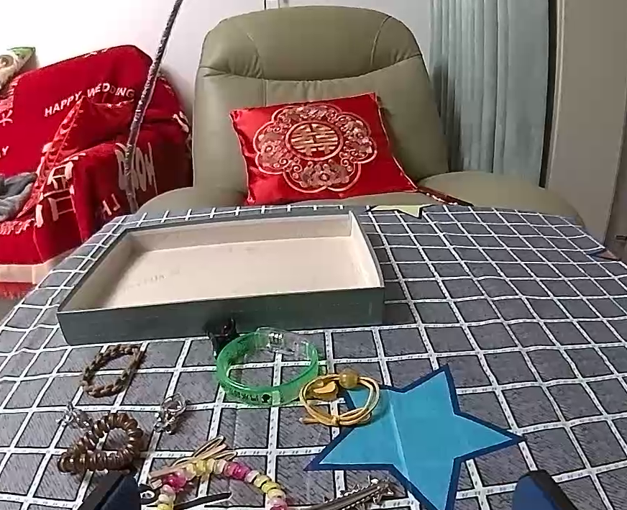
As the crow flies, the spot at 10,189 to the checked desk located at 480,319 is 146.5 cm.
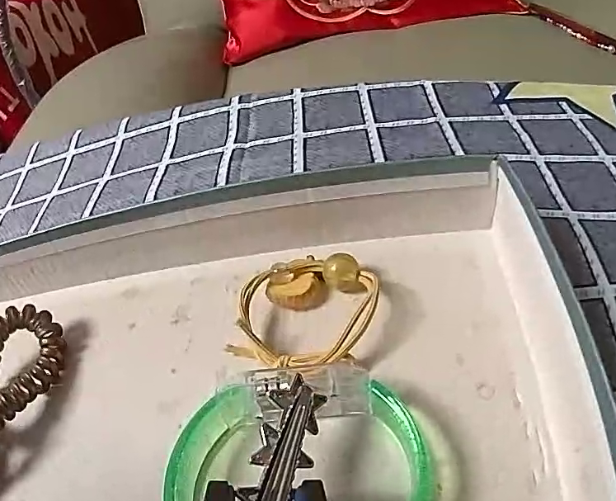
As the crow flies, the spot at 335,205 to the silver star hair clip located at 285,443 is 9.5 cm.
